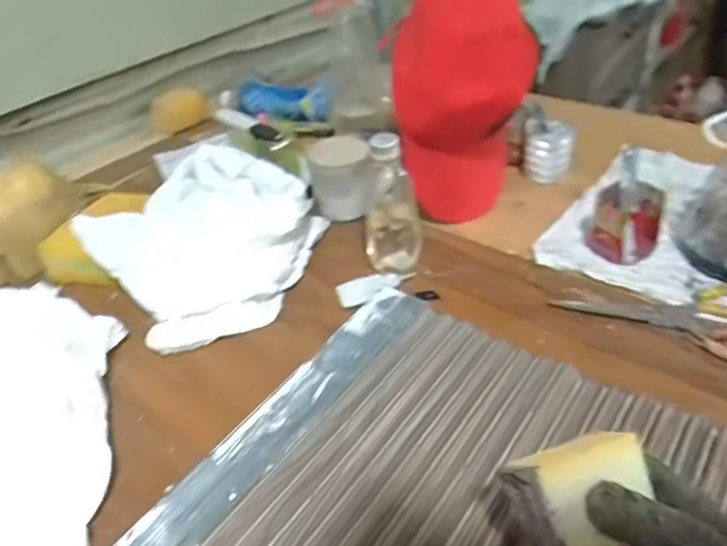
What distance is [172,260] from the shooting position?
0.70 meters

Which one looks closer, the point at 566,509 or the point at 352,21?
the point at 566,509

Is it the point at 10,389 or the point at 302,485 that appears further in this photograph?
the point at 10,389

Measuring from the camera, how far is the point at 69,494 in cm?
48.5

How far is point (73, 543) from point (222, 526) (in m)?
0.13

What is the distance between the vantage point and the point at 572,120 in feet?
3.48

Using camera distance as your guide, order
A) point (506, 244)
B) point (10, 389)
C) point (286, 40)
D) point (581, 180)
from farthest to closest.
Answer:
point (286, 40)
point (581, 180)
point (506, 244)
point (10, 389)

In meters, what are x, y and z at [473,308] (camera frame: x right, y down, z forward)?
(0.121, 0.039, 0.641)

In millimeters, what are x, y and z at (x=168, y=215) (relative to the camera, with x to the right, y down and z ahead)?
(-240, -71, 717)

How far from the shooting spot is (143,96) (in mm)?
1120

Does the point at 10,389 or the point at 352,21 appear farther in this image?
the point at 352,21

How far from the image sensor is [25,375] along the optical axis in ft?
1.72

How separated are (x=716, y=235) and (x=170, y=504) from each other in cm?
60.0

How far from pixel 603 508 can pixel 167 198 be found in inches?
23.86

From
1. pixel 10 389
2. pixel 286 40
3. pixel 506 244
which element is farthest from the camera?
pixel 286 40

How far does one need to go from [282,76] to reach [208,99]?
16.2 cm

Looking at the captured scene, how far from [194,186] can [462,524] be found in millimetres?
511

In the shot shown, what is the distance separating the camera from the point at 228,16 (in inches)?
41.51

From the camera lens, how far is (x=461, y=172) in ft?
2.43

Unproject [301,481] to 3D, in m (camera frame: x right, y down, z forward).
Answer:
(-0.047, 0.158, 0.443)

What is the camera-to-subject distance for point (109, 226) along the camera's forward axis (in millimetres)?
707

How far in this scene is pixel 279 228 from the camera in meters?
0.70

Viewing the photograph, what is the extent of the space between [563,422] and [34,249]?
0.67 meters
